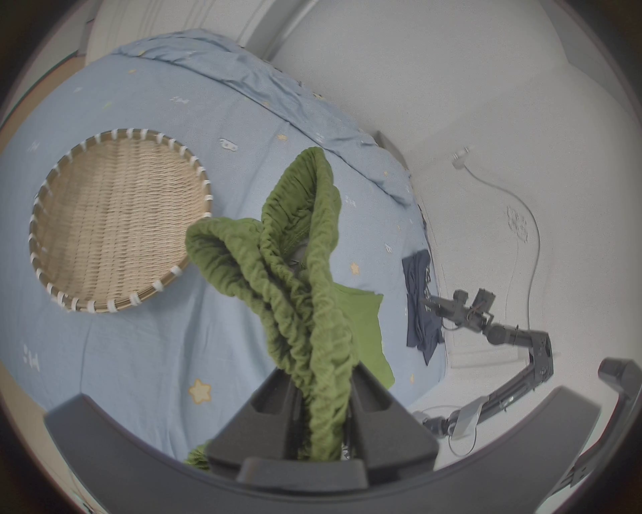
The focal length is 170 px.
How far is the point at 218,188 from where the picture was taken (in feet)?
0.96

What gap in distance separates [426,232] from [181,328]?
1238 millimetres

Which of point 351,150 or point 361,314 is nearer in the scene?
point 361,314

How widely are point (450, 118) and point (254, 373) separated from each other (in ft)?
7.13

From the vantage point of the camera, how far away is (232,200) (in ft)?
1.00

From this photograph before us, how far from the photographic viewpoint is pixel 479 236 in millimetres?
770

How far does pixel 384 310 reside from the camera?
49.6cm

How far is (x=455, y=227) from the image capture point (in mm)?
907

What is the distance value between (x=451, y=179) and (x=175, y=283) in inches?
59.76

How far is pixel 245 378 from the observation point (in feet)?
0.73

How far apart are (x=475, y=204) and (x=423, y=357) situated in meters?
0.94

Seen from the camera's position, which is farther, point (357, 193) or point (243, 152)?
point (357, 193)

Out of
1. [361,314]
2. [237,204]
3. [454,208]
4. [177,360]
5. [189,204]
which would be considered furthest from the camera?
[454,208]

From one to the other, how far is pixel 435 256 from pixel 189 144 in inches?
49.39

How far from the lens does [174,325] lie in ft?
0.62

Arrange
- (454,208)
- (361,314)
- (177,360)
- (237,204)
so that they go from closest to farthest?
1. (177,360)
2. (237,204)
3. (361,314)
4. (454,208)

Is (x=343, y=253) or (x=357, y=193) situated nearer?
(x=343, y=253)

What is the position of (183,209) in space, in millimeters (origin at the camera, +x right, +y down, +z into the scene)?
(-221, -76, 229)

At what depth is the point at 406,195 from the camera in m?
0.88

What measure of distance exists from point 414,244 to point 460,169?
0.78 m

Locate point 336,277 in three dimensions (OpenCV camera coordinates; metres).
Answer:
(0.039, 0.050, 0.415)

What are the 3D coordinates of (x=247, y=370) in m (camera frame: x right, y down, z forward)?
(-0.114, 0.178, 0.230)

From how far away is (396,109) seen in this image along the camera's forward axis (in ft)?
3.83
